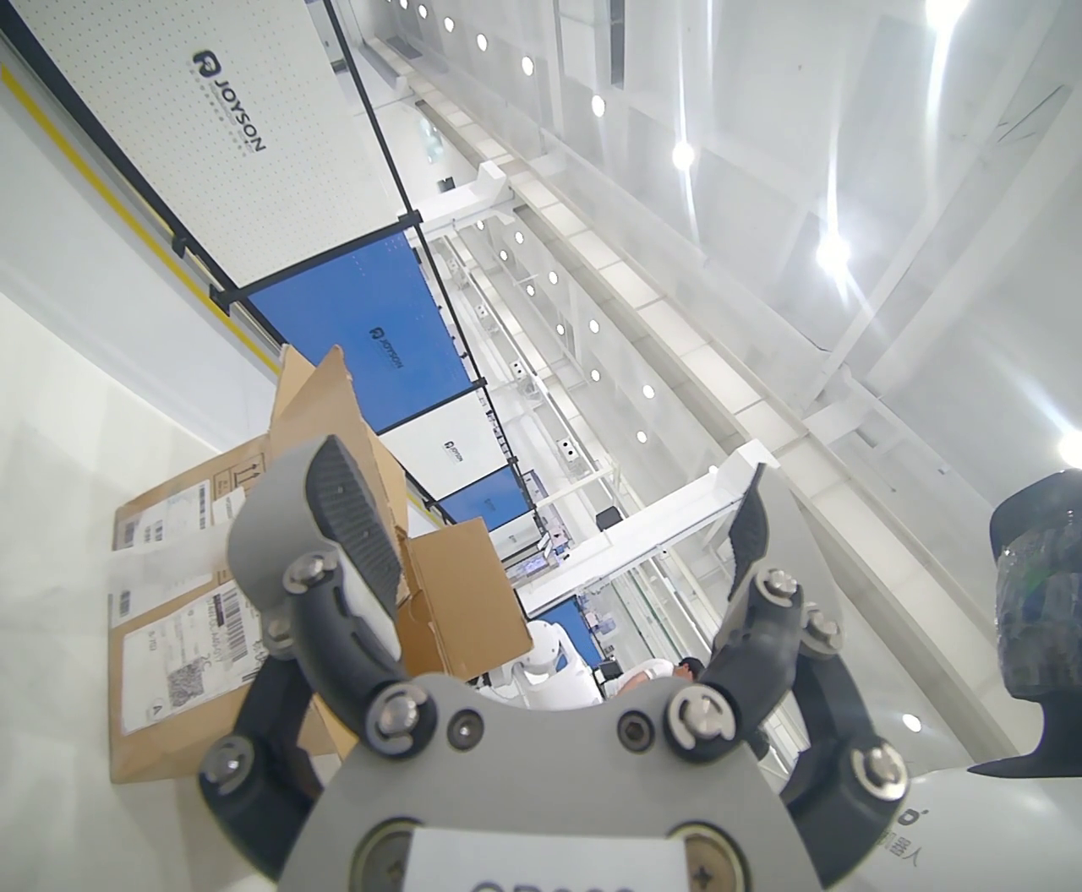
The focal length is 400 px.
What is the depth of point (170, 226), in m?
1.78
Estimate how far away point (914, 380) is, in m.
3.58
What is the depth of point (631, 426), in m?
7.41
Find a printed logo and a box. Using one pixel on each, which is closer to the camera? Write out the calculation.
Printed logo: at (208, 66), depth ≈ 144.1 cm
Box: at (460, 623), depth ≈ 56.4 cm
Compare the depths: 56.4 < 144.1
Answer: box
